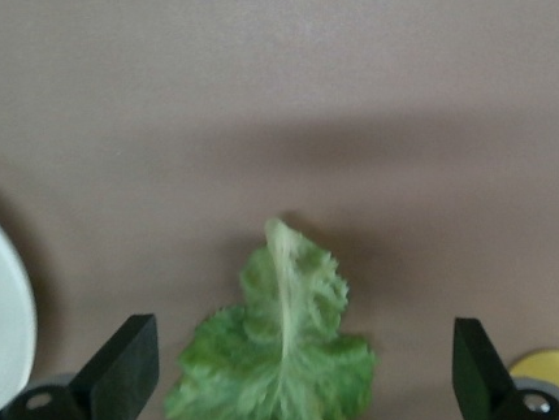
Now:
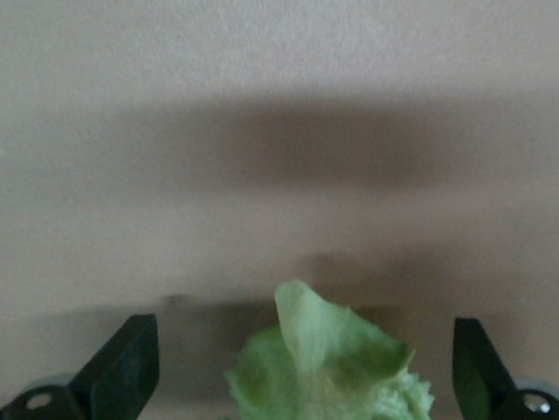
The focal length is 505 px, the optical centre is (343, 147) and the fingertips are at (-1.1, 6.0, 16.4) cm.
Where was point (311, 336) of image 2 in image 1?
[282, 248]
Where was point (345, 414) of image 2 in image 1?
[299, 289]
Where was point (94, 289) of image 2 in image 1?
[167, 227]
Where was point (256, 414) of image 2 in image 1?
[254, 294]
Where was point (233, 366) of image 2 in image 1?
[242, 268]
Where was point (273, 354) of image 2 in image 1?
[263, 260]
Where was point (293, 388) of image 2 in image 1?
[273, 277]
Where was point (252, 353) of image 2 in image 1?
[252, 260]
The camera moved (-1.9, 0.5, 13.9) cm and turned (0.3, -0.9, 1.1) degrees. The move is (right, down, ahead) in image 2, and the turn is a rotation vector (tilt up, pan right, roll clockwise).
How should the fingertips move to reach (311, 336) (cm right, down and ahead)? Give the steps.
In image 1: (282, 248)
Lens distortion: small
With the camera's turn undone = (282, 248) rotated by (-0.3, 0.9, -1.1) degrees = (292, 252)
Disparity in y = 252 - 336 = -84 px
Pixels from centre = 252 - 147 = 105 px
Depth = (focal length · move down - pixels from centre · move ahead) / disparity = (505 · 0.5 - 105 · 13.9) / (-84) = (252.5 - 1459.5) / (-84) = -1207 / (-84) = 14.4 cm
Right of the camera = (x - centre x) · depth / focal length = (311 - 343) · 14.4 / 505 = -0.9 cm
Down from the camera = (y - centre y) · depth / focal length = (336 - 147) · 14.4 / 505 = 5.4 cm
From the fingertips = (right, down, depth) - fingertips = (-0.9, 5.4, 14.4) - (-1.1, 6.0, 16.4) = (0.2, -0.6, -2.0) cm
Would the fingertips close on that exact spot? yes
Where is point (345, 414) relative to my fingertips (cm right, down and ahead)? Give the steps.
In image 1: (299, 289)
Lens distortion: small
With the camera's turn undone = (299, 289) rotated by (-0.3, 0.9, -1.1) degrees = (310, 292)
Disparity in y = 292 - 414 = -122 px
Pixels from centre = 292 - 147 = 145 px
Depth = (focal length · move down - pixels from centre · move ahead) / disparity = (505 · 0.5 - 145 · 13.9) / (-122) = (252.5 - 2015.5) / (-122) = -1763 / (-122) = 14.5 cm
Right of the camera = (x - centre x) · depth / focal length = (345 - 343) · 14.5 / 505 = 0.1 cm
Down from the camera = (y - centre y) · depth / focal length = (414 - 147) · 14.5 / 505 = 7.7 cm
From the fingertips = (right, down, depth) - fingertips = (0.1, 7.7, 14.5) - (-1.1, 6.0, 16.4) = (1.2, 1.7, -1.9) cm
Would the fingertips close on that exact spot? maybe
